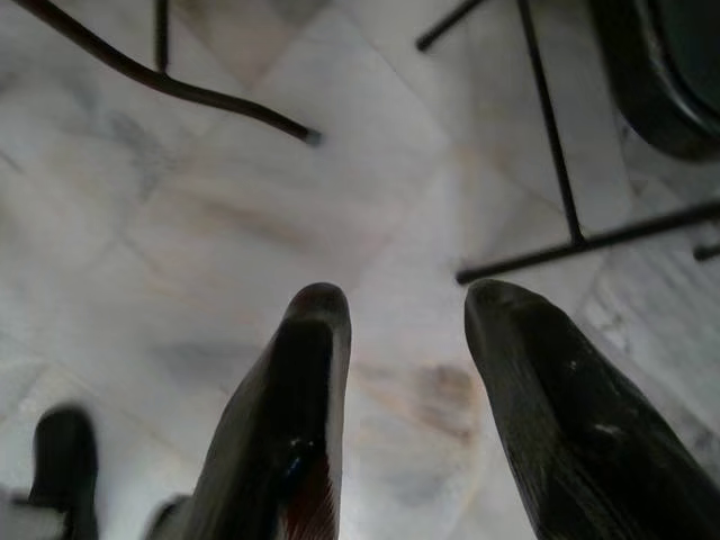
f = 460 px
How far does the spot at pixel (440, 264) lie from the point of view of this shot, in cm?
71.4 centimetres.
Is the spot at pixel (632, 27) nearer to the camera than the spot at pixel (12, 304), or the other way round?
The spot at pixel (632, 27).
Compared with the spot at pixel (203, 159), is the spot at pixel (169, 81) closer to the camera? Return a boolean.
True
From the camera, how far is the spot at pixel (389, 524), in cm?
63.6 centimetres.
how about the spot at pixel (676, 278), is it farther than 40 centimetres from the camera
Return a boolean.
True
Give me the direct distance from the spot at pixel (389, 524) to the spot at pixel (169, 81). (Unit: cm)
66.2 centimetres.
